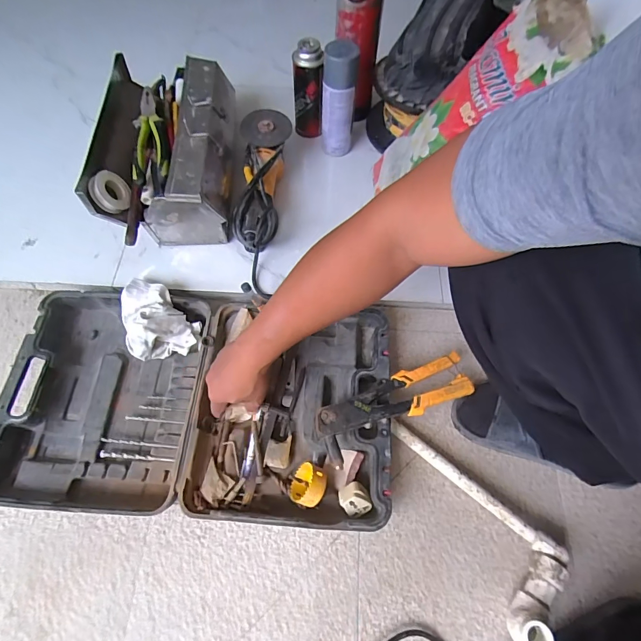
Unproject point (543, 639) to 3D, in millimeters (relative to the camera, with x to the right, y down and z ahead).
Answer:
(264, 378, 454)

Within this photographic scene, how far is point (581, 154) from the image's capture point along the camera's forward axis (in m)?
0.200

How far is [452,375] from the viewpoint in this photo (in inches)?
25.37

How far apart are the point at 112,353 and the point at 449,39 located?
2.550 feet

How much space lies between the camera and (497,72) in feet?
1.616

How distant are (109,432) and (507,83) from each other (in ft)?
2.481

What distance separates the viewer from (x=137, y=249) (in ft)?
2.494

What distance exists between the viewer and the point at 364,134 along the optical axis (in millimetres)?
935

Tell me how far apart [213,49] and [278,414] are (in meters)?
1.322

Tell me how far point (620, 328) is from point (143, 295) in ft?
2.166

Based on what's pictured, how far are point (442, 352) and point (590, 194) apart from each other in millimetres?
493

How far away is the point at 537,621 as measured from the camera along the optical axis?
0.459 metres

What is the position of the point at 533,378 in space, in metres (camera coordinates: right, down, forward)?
(0.197, 0.054, 0.354)

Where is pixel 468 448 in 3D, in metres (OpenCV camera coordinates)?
(0.235, 0.203, 0.608)

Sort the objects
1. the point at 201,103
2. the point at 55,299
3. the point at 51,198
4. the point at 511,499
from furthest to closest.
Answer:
the point at 51,198
the point at 201,103
the point at 55,299
the point at 511,499

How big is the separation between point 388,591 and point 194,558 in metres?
0.273

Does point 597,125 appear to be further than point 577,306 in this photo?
No

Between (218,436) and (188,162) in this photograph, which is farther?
(188,162)

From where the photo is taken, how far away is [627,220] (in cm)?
21.0

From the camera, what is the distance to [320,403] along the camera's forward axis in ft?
1.997

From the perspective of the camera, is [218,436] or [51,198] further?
[51,198]

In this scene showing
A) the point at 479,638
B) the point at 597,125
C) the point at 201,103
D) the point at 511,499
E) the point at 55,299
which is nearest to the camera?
the point at 597,125

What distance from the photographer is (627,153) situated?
0.183 m
